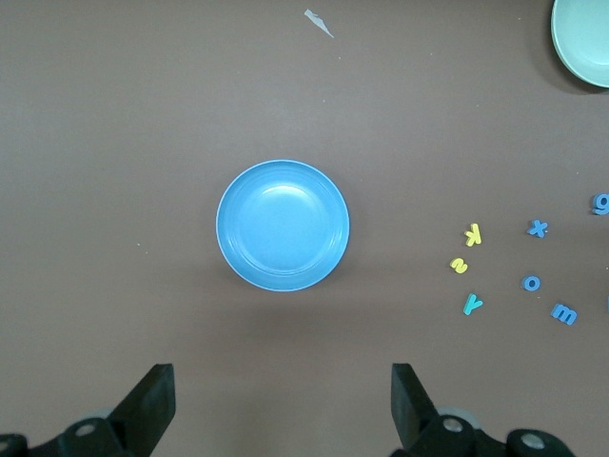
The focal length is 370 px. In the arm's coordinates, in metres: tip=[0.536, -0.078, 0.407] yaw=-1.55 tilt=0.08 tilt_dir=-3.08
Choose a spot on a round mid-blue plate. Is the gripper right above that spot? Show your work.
Round mid-blue plate: at (282, 219)
Spot straight below the gripper: (299, 230)
Offset right in the picture ≈ -0.027 m
Offset up in the picture ≈ 0.017 m
Picture right, in the arm's axes = (cos(yaw), sin(yaw)) = (cos(-1.55), sin(-1.55)) = (0.021, -1.000)
Picture up, in the arm's axes = (-sin(yaw), cos(yaw)) = (1.000, 0.021)
Move = offset right × picture right + offset up × picture up = -0.027 × (0.021, -1.000) + 0.017 × (1.000, 0.021) = (0.016, 0.027) m
Target = tip + move = (0.536, -0.078) + (0.016, 0.027) = (0.552, -0.051) m
Distance to move = √(0.016² + 0.027²) = 0.031 m
Lined up (within 0.02 m)? 0.031 ≥ 0.02, so no
